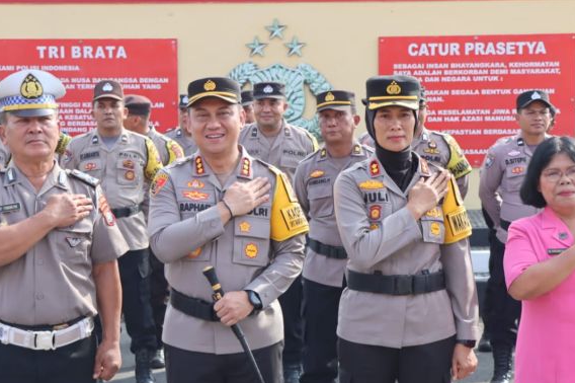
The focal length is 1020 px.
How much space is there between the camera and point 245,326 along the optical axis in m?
4.13

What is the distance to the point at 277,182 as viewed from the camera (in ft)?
14.2

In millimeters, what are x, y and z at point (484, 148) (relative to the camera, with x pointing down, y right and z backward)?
(-526, 2409, -12514)

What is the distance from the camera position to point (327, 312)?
5.97 m

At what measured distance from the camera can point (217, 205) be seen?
4091 mm

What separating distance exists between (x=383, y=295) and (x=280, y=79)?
8405 mm

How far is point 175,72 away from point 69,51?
1291 mm

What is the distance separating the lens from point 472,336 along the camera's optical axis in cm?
423

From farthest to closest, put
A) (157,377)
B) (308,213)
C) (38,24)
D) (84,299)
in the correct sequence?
(38,24)
(157,377)
(308,213)
(84,299)

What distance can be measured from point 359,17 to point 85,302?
29.2 feet

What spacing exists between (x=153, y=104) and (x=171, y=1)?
4.14ft

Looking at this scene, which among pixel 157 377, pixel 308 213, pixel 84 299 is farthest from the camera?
pixel 157 377

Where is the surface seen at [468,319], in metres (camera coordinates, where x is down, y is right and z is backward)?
(0.53, 0.75, -4.25)

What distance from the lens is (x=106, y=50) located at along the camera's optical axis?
12.3 m

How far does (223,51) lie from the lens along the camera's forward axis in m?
12.4

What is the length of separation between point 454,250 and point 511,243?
31 centimetres

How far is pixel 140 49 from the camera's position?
12.3 m

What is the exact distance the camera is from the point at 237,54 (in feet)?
40.8

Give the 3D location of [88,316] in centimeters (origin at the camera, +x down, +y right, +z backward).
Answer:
(50, -79, -404)

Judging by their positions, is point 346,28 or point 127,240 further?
point 346,28

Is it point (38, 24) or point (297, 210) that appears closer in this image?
point (297, 210)

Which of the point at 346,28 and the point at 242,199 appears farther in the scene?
the point at 346,28

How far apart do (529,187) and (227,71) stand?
865 cm
